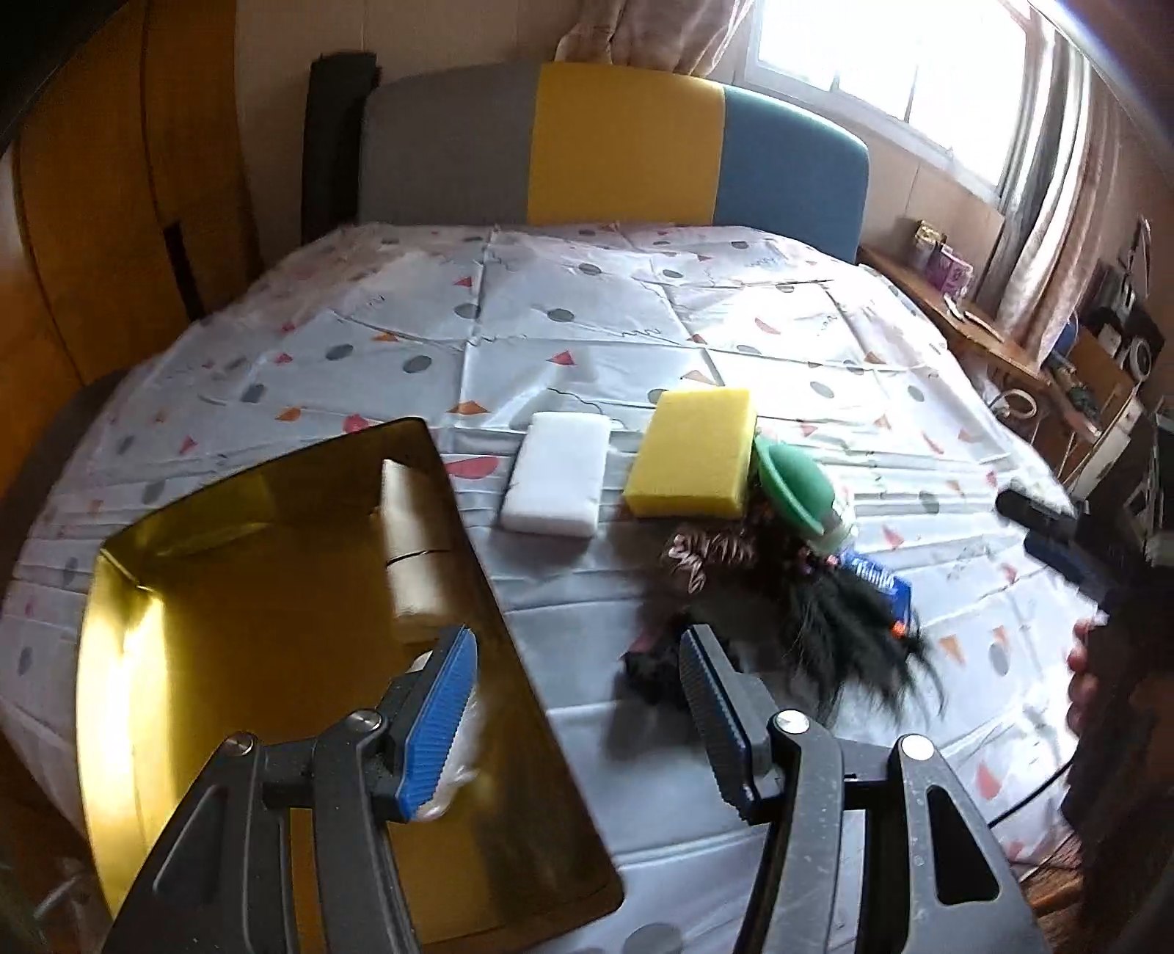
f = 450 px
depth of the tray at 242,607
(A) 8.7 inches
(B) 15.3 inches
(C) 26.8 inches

(A)

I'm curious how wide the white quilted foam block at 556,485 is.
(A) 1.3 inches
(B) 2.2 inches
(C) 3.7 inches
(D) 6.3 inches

(B)

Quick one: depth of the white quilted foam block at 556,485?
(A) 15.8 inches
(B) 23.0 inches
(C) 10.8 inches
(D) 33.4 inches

(C)

